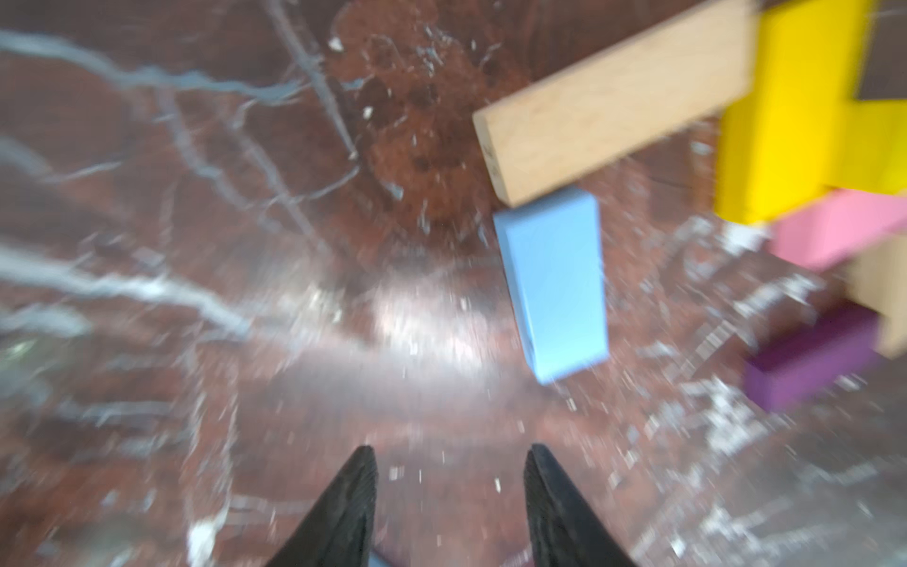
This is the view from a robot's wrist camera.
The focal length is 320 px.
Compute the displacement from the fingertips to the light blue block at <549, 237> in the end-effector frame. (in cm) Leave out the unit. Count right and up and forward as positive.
(+3.0, +5.5, +3.1)
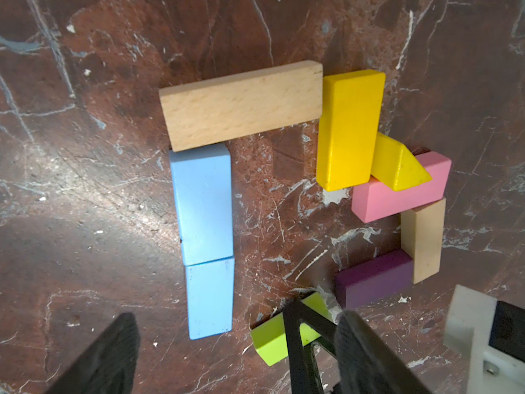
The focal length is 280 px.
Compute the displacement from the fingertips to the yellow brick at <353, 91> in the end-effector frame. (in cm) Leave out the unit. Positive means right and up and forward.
(+5.7, +5.8, +7.8)
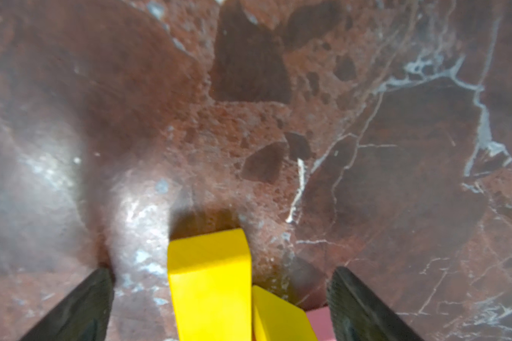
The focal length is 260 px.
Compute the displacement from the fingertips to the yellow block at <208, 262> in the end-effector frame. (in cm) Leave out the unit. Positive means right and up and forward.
(-0.4, +1.4, -0.3)
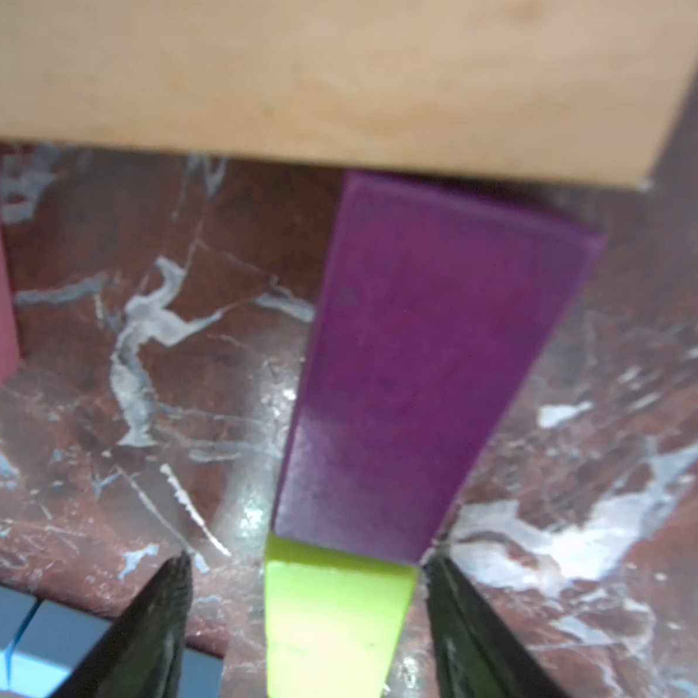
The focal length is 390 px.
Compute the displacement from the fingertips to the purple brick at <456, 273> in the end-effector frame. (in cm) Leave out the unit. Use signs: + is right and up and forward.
(+1.7, +7.5, -1.8)
